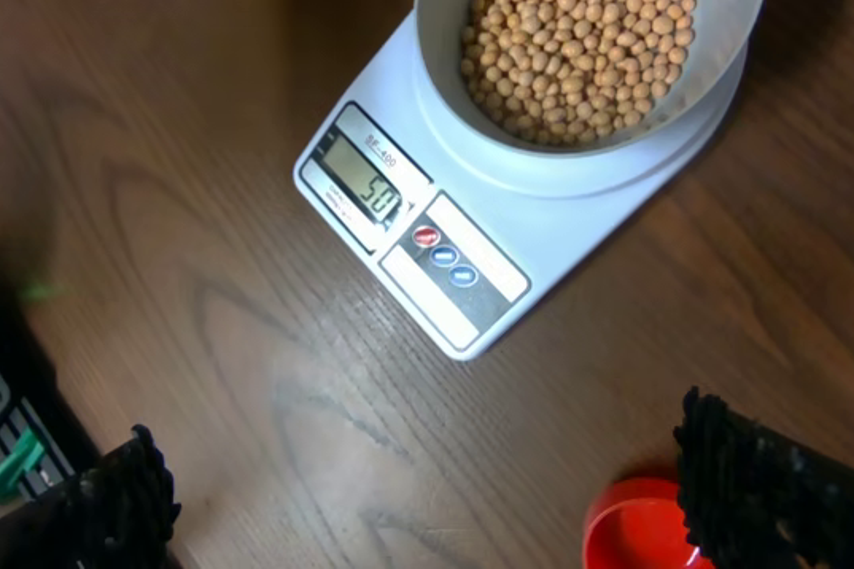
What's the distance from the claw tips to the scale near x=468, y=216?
Roughly 7.2 inches
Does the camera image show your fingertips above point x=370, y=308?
No
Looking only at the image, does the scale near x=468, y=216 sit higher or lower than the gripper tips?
Higher
